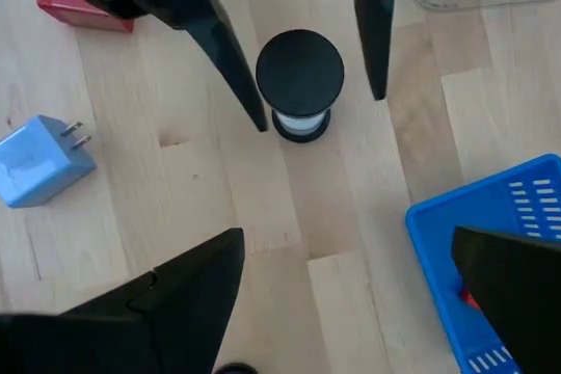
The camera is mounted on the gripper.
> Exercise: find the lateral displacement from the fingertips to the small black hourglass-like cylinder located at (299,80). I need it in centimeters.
2.2 to the left
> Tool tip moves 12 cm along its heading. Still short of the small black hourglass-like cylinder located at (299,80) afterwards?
no
